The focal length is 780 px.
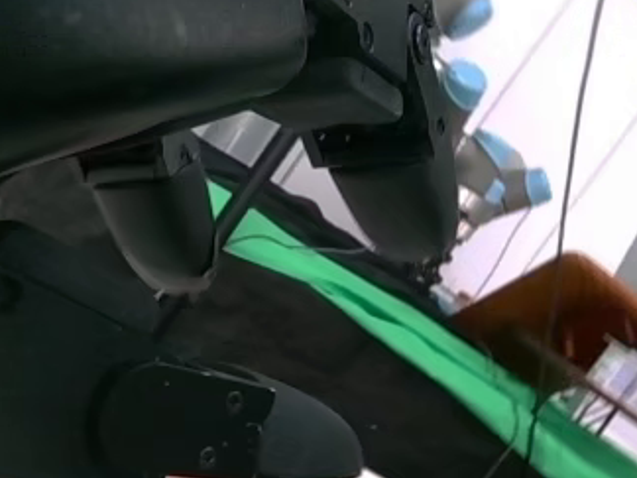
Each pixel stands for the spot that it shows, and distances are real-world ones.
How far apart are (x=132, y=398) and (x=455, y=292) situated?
1626 millimetres

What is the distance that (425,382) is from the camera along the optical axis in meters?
0.938

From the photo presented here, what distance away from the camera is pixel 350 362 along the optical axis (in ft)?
3.022

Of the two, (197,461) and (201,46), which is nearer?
(201,46)

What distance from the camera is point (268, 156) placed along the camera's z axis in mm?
867

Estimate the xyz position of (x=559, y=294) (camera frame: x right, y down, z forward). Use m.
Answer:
(0.362, 0.084, 1.168)

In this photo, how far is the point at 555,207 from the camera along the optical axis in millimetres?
2007

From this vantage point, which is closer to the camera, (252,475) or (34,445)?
(34,445)

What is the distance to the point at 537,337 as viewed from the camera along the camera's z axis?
3.917 feet

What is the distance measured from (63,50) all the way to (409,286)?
1372mm

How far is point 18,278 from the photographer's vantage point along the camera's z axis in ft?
0.289

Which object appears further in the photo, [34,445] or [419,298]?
[419,298]

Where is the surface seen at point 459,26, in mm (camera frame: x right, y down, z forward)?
(317, -479, 1783)

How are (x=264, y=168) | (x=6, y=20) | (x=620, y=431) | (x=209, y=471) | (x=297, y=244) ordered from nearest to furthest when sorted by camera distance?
1. (x=6, y=20)
2. (x=209, y=471)
3. (x=264, y=168)
4. (x=297, y=244)
5. (x=620, y=431)

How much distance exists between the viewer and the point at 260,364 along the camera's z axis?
2.972 feet

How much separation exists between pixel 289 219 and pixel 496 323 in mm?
383

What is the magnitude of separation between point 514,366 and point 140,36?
3.981ft

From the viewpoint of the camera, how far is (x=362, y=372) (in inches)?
36.39

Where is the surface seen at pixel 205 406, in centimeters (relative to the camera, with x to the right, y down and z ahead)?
(-1.6, 2.4, 10.9)

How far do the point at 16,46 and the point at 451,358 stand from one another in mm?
958

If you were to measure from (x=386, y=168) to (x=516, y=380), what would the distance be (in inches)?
42.75

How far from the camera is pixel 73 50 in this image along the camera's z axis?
6.4 centimetres

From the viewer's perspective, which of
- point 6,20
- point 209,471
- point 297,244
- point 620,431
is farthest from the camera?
point 620,431
